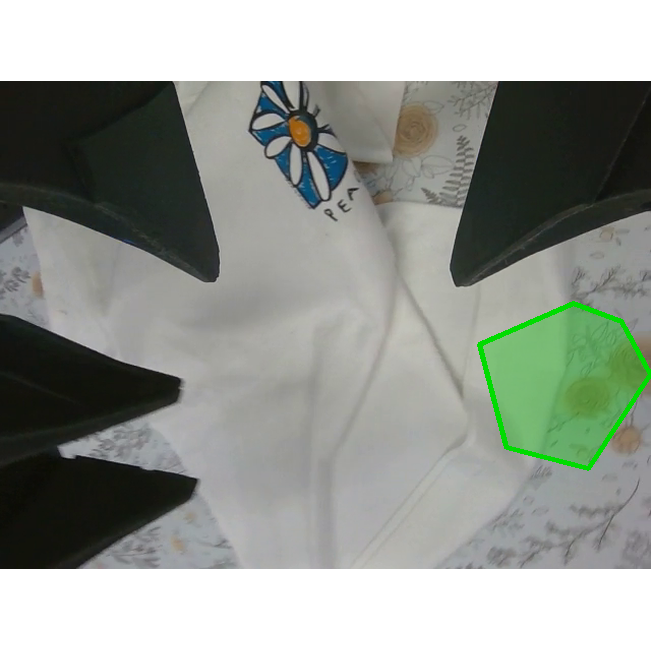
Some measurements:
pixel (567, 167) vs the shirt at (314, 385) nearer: Pixel (567, 167).
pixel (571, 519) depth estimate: 29.9cm.
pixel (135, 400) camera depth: 15.8cm.
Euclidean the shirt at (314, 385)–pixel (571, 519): 22.5cm.
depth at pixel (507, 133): 10.6cm.
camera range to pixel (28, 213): 44.0cm.
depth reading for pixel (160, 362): 41.1cm.
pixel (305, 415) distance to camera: 36.2cm.
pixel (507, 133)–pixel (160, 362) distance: 39.0cm.
